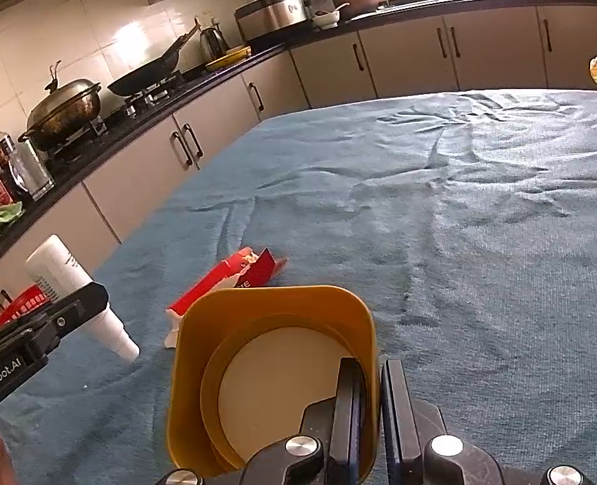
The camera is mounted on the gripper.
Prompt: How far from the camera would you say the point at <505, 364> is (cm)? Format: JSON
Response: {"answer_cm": 15.4}

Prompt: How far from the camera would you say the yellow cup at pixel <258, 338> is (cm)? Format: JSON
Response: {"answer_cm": 13.1}

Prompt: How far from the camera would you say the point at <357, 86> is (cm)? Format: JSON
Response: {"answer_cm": 160.8}

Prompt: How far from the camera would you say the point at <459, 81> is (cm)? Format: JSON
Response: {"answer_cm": 134.8}

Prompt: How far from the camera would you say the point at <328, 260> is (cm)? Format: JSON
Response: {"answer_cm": 26.9}

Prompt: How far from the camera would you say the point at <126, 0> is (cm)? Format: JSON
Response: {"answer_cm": 146.3}

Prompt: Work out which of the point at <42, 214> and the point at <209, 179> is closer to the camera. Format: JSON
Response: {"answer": "point at <209, 179>"}

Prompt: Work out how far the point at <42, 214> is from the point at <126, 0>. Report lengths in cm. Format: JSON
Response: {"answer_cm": 125.8}

